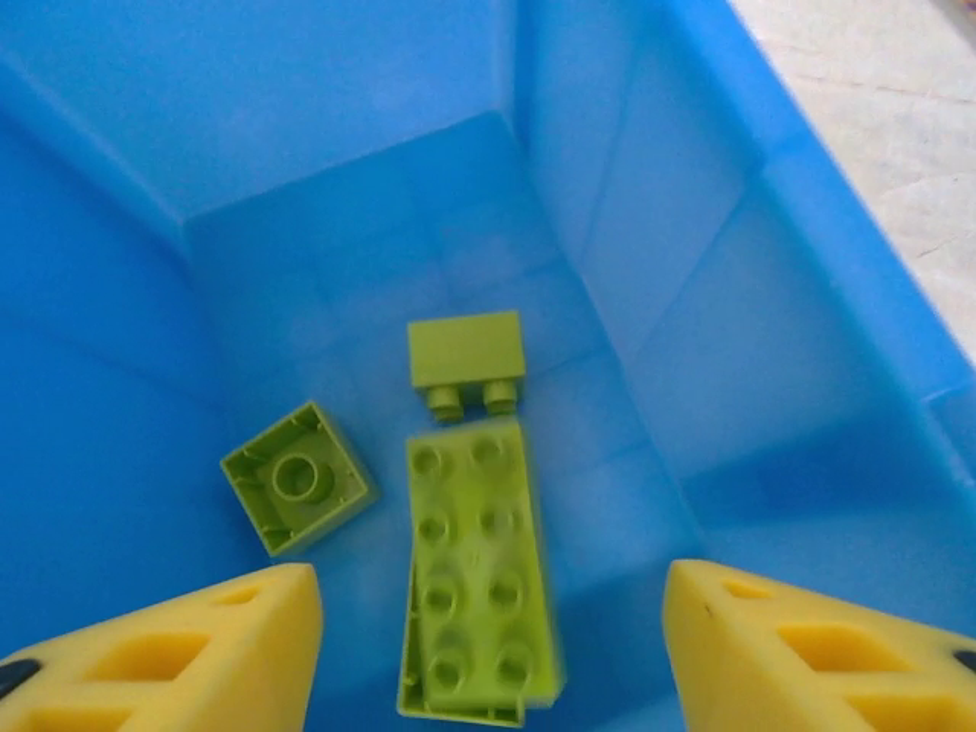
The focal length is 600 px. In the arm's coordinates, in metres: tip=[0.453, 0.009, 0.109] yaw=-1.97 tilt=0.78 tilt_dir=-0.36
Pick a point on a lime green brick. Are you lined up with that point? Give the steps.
Lime green brick: pixel (490, 644)
Spot straight below the gripper: (498, 585)
Error right in the image ~ -0.002 m
Error up in the image ~ -0.013 m
Image right, in the arm's axes = (cos(yaw), sin(yaw)) = (cos(-1.97), sin(-1.97)) = (-0.389, -0.921)
Image up, in the arm's axes = (-sin(yaw), cos(yaw)) = (0.921, -0.389)
Move = error right * image right + error up * image up = -0.002 * (-0.389, -0.921) + (-0.013) * (0.921, -0.389) = (-0.011, 0.007) m
Goal = tip + move = (0.453, 0.009) + (-0.011, 0.007) = (0.442, 0.016) m
Distance to move = sqrt((-0.011)**2 + 0.007**2) = 0.013 m
Lined up (within 0.02 m)? 0.013 < 0.02, so yes
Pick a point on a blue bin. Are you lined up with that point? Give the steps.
Blue bin: pixel (252, 186)
Spot straight below the gripper: (498, 585)
Error right in the image ~ -0.086 m
Error up in the image ~ 0.134 m
Image right, in the arm's axes = (cos(yaw), sin(yaw)) = (cos(-1.97), sin(-1.97)) = (-0.389, -0.921)
Image up, in the arm's axes = (-sin(yaw), cos(yaw)) = (0.921, -0.389)
Move = error right * image right + error up * image up = -0.086 * (-0.389, -0.921) + 0.134 * (0.921, -0.389) = (0.157, 0.027) m
Goal = tip + move = (0.453, 0.009) + (0.157, 0.027) = (0.610, 0.036) m
Distance to move = sqrt(0.157**2 + 0.027**2) = 0.159 m
Lined up (within 0.02 m)? 0.159 >= 0.02, so no
